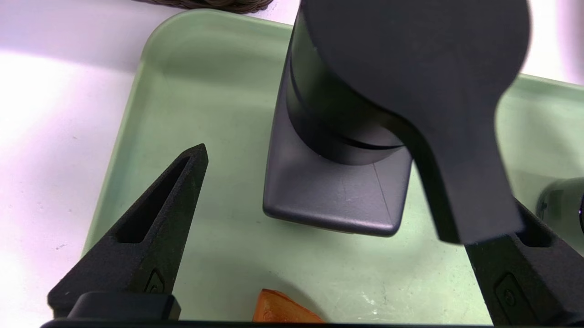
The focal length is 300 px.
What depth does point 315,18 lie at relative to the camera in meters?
0.037

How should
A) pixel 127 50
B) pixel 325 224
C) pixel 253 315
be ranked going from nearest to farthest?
pixel 325 224
pixel 253 315
pixel 127 50

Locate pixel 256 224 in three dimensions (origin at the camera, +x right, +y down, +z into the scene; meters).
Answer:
(-0.021, 0.033, 0.166)

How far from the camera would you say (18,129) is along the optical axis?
0.168m

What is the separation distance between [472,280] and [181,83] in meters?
0.205

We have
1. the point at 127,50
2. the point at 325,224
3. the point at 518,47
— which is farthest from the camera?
the point at 127,50

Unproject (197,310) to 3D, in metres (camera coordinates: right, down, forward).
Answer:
(-0.051, 0.077, 0.156)

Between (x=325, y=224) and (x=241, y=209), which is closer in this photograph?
(x=325, y=224)

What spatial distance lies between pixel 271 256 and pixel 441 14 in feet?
0.482

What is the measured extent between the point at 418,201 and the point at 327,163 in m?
0.124

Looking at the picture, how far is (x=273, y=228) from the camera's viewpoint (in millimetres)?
166

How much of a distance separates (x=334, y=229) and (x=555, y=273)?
49 millimetres

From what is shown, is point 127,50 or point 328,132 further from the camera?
point 127,50

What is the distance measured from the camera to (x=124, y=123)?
0.162 meters

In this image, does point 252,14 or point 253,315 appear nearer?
point 253,315

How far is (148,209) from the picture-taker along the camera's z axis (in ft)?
0.275

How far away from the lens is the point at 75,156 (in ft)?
0.549

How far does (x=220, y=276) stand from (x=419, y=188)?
124 millimetres

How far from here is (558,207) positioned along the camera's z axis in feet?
0.533

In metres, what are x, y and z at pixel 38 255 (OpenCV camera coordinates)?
(-0.138, 0.048, 0.158)

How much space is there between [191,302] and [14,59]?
17.6 cm

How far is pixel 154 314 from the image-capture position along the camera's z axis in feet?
0.177

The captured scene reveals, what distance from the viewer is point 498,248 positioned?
0.077 m
